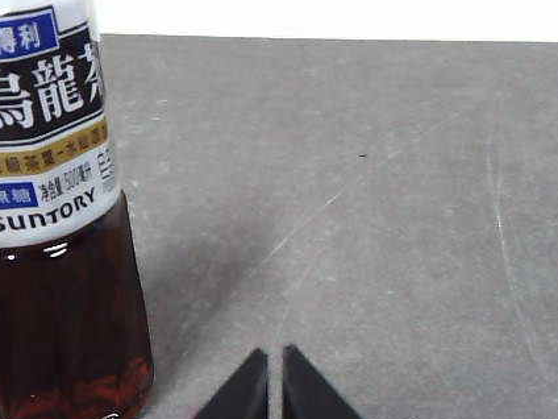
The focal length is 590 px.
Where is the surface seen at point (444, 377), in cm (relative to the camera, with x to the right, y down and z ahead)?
(7.5, 7.6, 26.8)

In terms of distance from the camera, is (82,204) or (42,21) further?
(82,204)

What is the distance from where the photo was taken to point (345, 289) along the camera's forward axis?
318mm

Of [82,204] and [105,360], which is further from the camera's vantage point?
[105,360]

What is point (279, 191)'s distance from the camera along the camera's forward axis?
15.78 inches

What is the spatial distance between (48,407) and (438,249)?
0.23 meters

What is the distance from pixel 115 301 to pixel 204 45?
0.49m

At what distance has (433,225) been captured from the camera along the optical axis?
37.1cm

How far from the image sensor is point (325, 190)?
1.325 ft

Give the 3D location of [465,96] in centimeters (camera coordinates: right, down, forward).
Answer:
(17.1, -10.3, 55.0)

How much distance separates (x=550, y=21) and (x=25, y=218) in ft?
2.14

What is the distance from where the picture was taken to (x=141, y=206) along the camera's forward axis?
0.38m

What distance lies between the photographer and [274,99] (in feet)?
1.75

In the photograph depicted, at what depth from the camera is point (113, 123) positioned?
48.2 cm

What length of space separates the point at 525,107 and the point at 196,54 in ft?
1.08

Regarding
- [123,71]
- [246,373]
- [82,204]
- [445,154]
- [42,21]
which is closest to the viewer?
[246,373]

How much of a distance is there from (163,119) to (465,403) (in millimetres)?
335

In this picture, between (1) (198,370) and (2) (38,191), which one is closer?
(2) (38,191)

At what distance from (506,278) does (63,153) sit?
249 millimetres

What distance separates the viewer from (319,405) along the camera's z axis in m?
0.09

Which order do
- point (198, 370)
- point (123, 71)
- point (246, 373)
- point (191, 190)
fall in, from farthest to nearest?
point (123, 71) → point (191, 190) → point (198, 370) → point (246, 373)

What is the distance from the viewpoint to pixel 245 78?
0.58 meters

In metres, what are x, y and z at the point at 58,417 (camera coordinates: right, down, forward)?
(-0.083, 0.078, 0.222)
